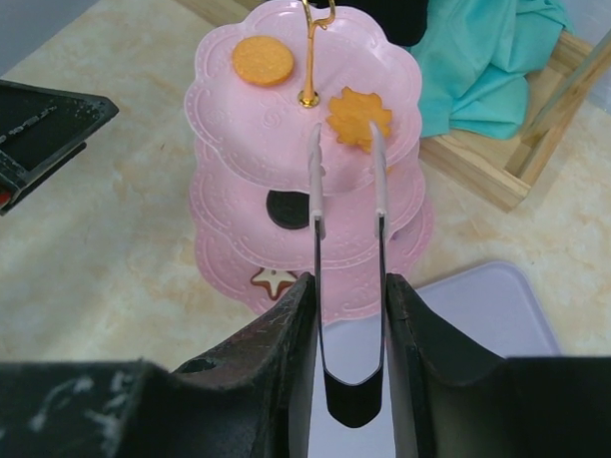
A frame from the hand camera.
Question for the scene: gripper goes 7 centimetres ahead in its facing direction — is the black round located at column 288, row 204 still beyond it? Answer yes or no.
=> Yes.
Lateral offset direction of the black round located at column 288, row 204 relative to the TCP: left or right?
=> Confirmed: left.
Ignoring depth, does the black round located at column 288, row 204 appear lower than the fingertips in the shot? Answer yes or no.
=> No.
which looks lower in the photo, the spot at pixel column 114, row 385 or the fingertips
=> The spot at pixel column 114, row 385 is lower in the photo.
